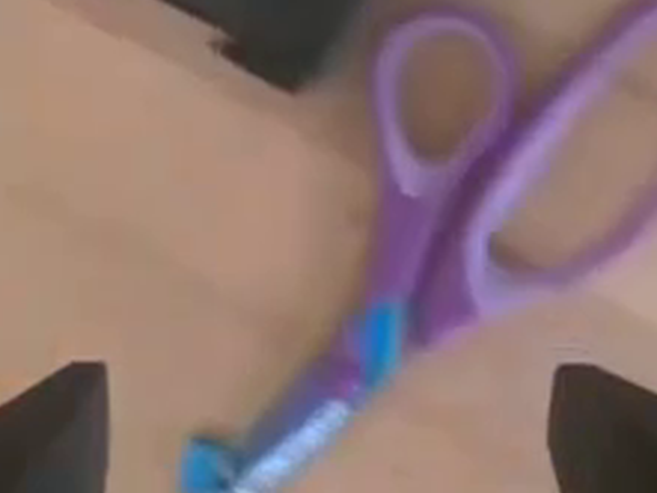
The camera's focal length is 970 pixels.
Question: Checking: how far is point [411, 372] from my camera right now in mm? Reply in plain English.
Answer: Depth: 239 mm.

Question: Give me the range from the camera to point [221, 96]. [mm] Reply in plain English.
Answer: I'd estimate 228 mm.

Question: So how far away from us is point [319, 351] in this picture in mm? Reply in plain English.
Answer: Close to 241 mm.

Question: From where this photo was taken, how far away is point [230, 123] in mm? Reply in plain English.
Answer: 229 mm.

